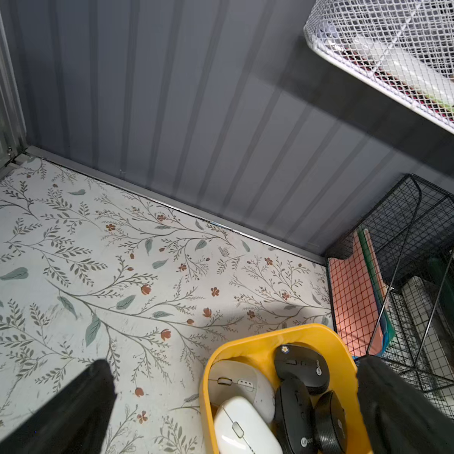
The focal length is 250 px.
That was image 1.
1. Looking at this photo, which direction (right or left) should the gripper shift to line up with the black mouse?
right
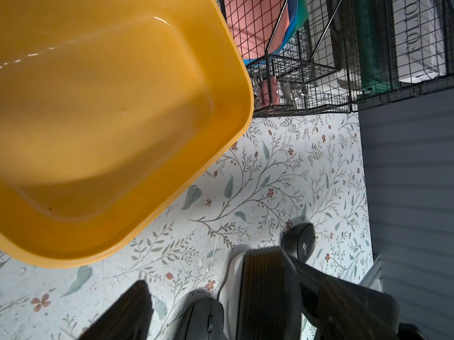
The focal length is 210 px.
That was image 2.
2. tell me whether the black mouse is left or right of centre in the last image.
right
